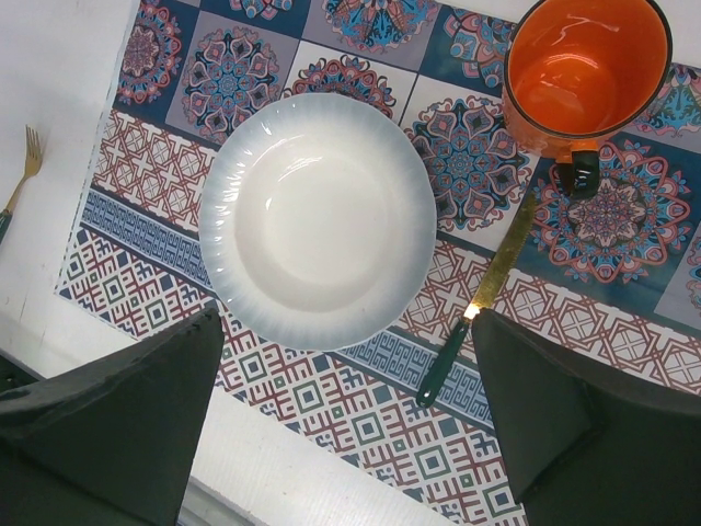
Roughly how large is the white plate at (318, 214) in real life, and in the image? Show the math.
Physical span: about 20.6 cm
Edge pixels: (317, 94), (317, 350)
Span in pixels = 350 - 94 = 256 px
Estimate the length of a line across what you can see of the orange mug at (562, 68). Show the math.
Physical span: about 8.6 cm
Edge pixels: (512, 37), (638, 115)
Span in pixels = sqrt((638 - 512)^2 + (115 - 37)^2) = 148 px
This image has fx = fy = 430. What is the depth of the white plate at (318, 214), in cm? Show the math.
Distance = focal length * physical span / span in pixels = 430 * 20.6 / 256 = 34.6 cm
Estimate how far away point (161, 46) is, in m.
0.428
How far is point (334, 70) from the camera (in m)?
0.375
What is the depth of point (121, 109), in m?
0.447
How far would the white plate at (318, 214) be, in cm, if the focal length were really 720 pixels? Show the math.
Distance = focal length * physical span / span in pixels = 720 * 20.6 / 256 = 57.9 cm
